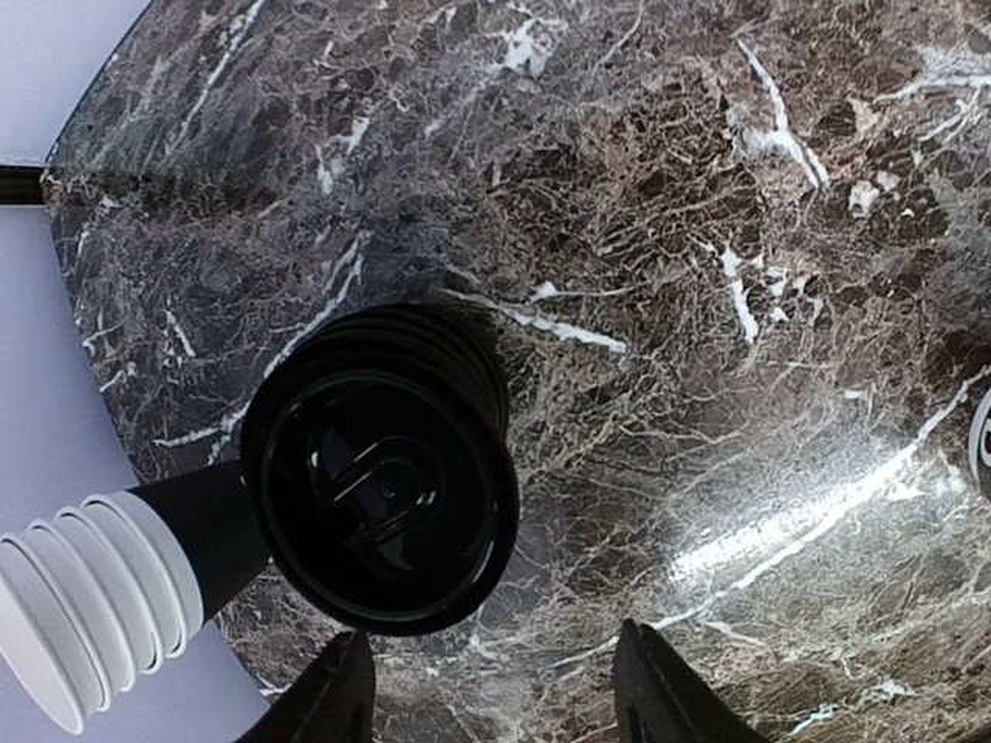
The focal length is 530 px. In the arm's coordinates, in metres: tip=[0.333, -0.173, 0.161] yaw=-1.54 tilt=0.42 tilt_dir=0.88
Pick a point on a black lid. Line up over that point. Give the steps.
Black lid: pixel (380, 475)
Going straight down, the gripper lands at: (598, 448)
Offset right in the picture: about -0.059 m
Offset up in the picture: about 0.011 m, after correcting for the viewing angle (in raw pixels, the point is below the landing spot)
Picture right, in the arm's axes = (cos(yaw), sin(yaw)) = (cos(-1.54), sin(-1.54)) = (0.031, -1.000)
Picture up, in the arm's axes = (-sin(yaw), cos(yaw)) = (1.000, 0.031)
Move = offset right * picture right + offset up * picture up = -0.059 * (0.031, -1.000) + 0.011 * (1.000, 0.031) = (0.009, 0.059) m
New position = tip + move = (0.333, -0.173) + (0.009, 0.059) = (0.342, -0.114) m
Length of the move = sqrt(0.009^2 + 0.059^2) = 0.060 m
Lined up before the move (within 0.02 m)? 0.060 >= 0.02, so no
